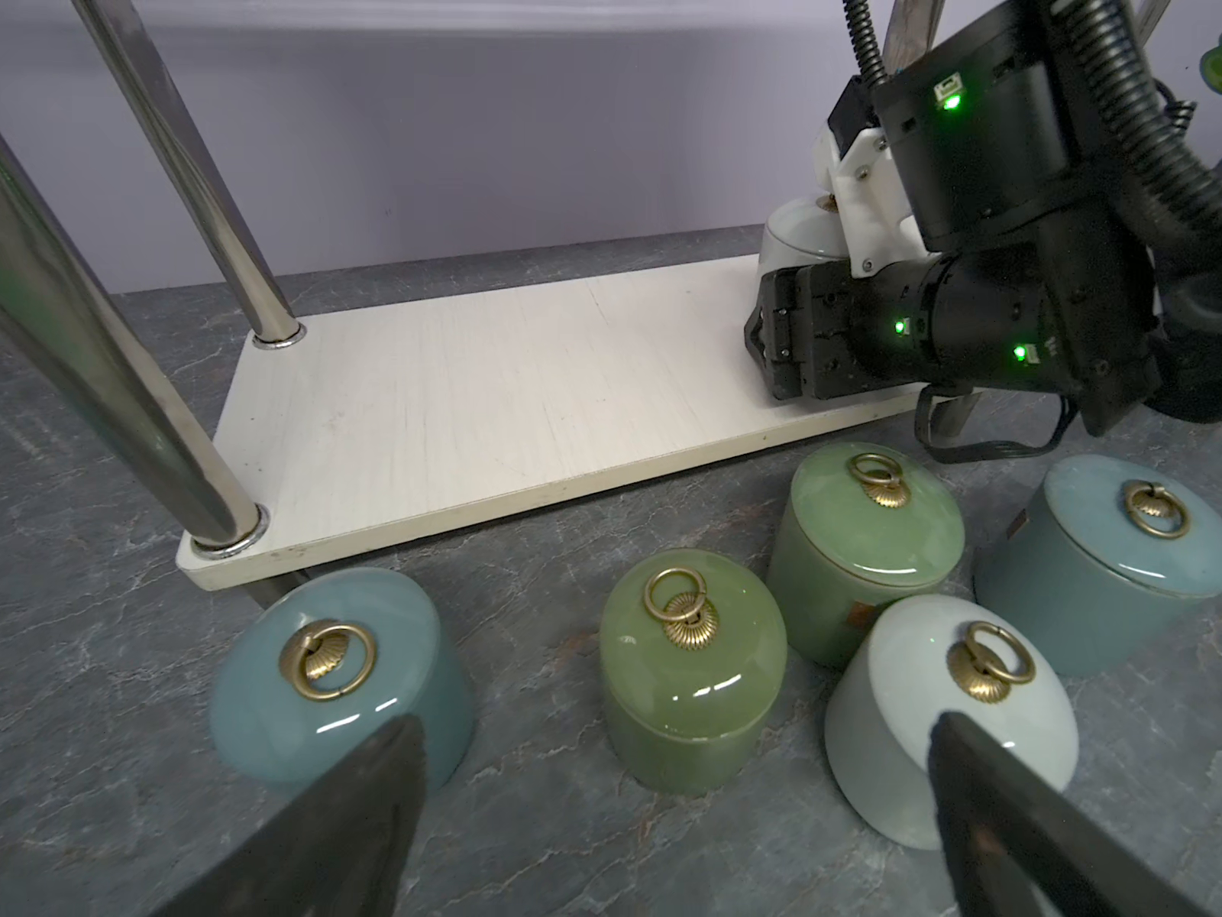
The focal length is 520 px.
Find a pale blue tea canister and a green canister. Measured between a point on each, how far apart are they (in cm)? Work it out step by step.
Pale blue tea canister: at (345, 657), depth ≈ 18.1 cm
Green canister: at (691, 638), depth ≈ 19.0 cm
Offset across the image ≈ 12.3 cm
Depth offset = 19.0 - 18.1 = 0.9 cm
Straight-line distance = √(offset across the image² + depth offset²) = √(12.3² + 0.9²) = 12.3 cm
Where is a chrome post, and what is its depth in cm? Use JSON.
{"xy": [197, 189], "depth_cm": 27.5}
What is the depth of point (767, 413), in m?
0.317
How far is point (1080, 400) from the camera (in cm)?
18.1
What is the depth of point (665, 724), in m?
0.183
